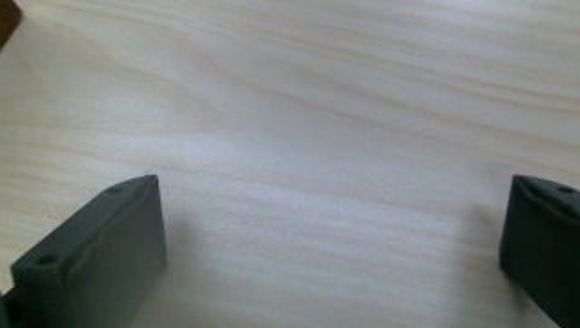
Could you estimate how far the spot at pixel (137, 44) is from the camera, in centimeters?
Approximately 12.7 centimeters
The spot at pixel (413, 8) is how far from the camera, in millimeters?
Approximately 130 millimeters
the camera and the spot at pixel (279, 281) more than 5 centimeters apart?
Yes
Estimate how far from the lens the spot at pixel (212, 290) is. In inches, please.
Approximately 3.9 inches
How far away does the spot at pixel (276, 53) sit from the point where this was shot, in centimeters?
Approximately 12.5 centimeters
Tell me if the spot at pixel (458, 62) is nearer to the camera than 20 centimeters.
Yes
